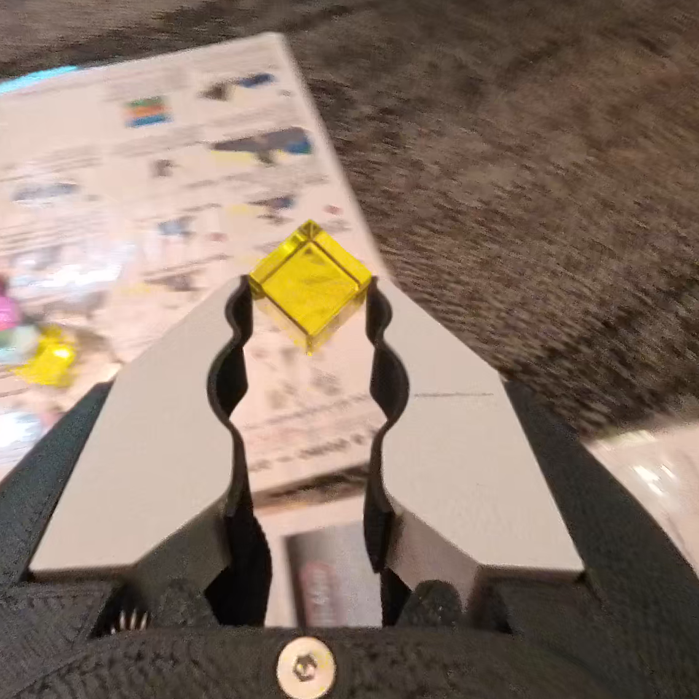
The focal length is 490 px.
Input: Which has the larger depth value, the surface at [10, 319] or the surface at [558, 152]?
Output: The surface at [558, 152].
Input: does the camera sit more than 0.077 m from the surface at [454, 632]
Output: nope
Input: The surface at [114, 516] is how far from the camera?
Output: It's roughly 0.07 m from the lens.
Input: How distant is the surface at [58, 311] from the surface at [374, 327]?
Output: That's roughly 0.28 m.
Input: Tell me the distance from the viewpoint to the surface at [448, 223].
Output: It's about 0.36 m away.
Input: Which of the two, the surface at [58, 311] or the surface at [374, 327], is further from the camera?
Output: the surface at [58, 311]
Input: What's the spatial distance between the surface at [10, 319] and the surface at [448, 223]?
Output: My estimate is 0.28 m.
